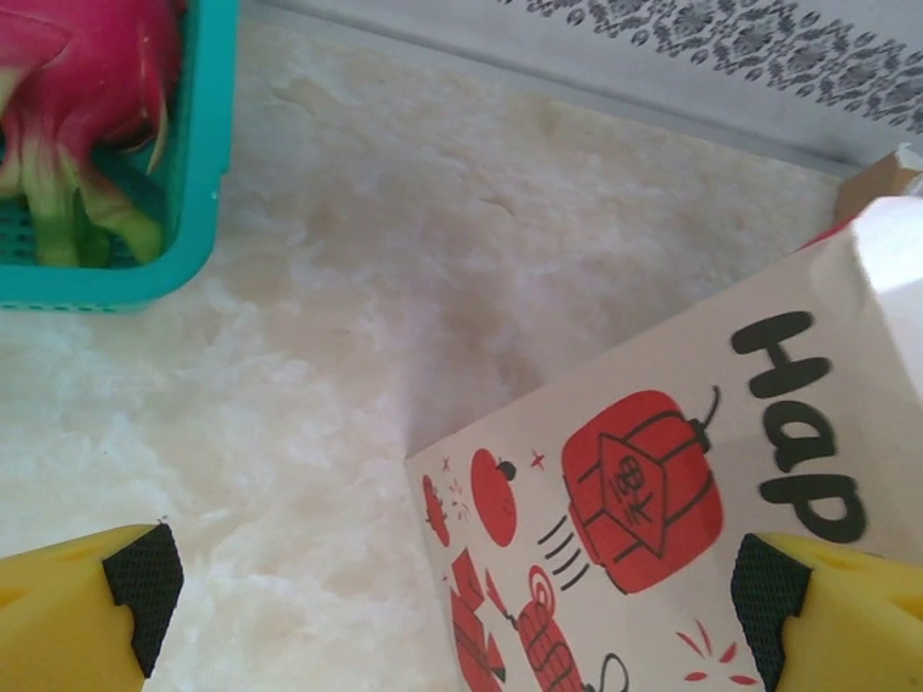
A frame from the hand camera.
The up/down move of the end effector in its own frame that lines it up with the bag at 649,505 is 0.023 metres down.
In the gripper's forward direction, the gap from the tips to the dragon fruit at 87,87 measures 0.219 metres.
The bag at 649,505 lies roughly 0.066 metres from the fingertips.
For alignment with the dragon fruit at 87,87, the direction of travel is left.
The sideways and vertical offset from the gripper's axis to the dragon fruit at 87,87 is 0.173 metres left and 0.068 metres up.
